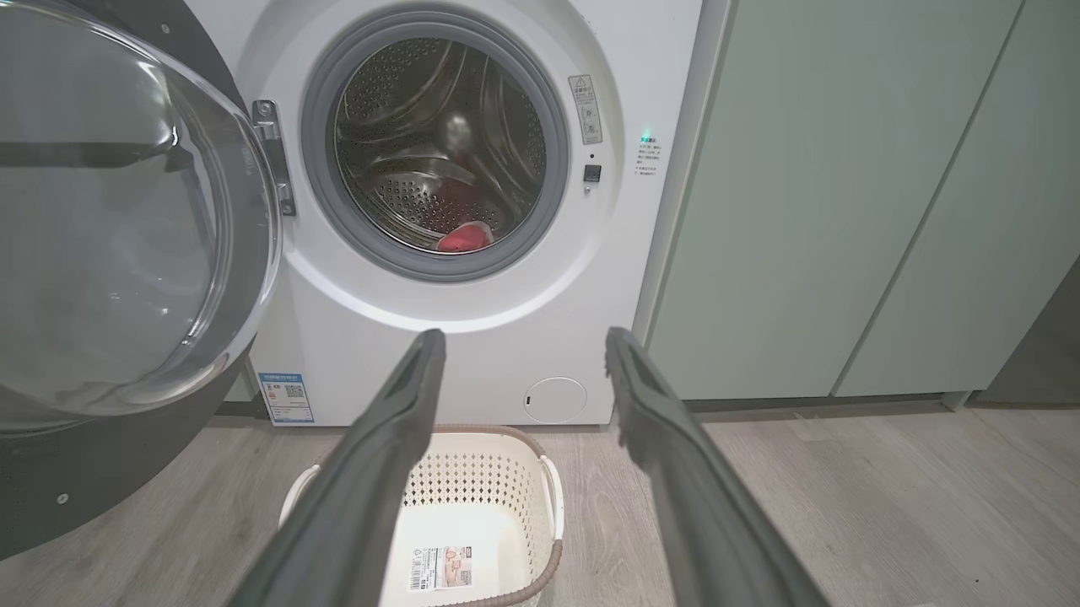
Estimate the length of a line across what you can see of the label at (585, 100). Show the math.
Real size ≈ 8.3 cm
Edges: (579, 75), (595, 142)
Size in pixels = √((595 - 579)² + (142 - 75)²) = 69 px
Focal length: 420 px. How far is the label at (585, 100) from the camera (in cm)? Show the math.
Distance from the camera = focal length × real size / size in pixels = 420 × 8.3 / 69 = 50.5 cm
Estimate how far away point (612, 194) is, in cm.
57.7
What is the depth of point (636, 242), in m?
0.61
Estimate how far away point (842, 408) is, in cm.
93.7
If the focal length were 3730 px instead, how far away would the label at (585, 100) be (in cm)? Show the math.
Distance from the camera = focal length × real size / size in pixels = 3730 × 8.3 / 69 = 448.7 cm
